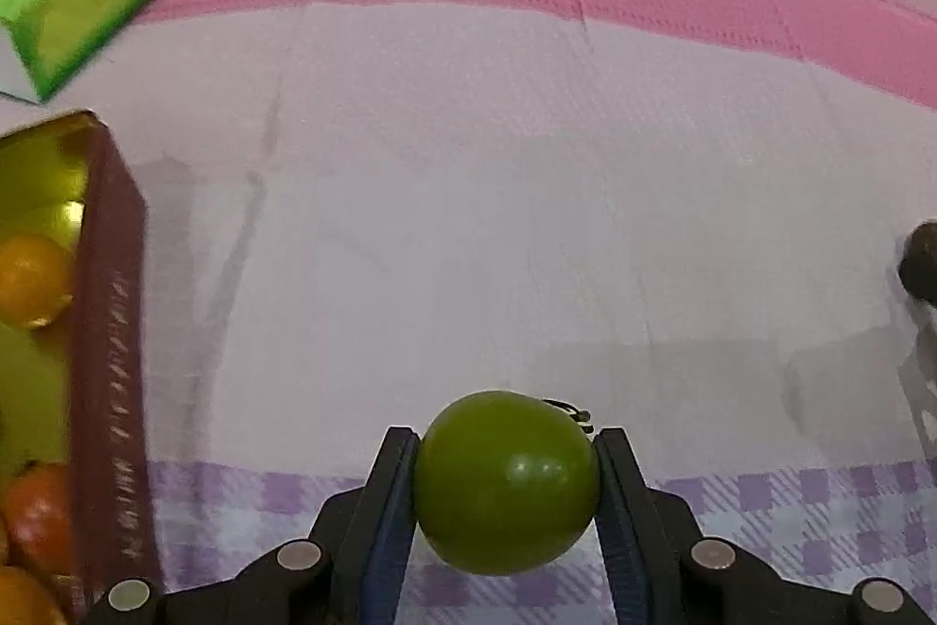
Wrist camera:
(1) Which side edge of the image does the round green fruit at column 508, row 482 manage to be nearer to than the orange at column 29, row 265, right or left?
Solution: right
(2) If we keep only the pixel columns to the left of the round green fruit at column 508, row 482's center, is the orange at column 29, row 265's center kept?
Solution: yes
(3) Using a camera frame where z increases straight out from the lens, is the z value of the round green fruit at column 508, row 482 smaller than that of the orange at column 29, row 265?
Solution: yes
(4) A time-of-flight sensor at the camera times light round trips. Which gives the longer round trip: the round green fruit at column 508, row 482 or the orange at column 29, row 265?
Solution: the orange
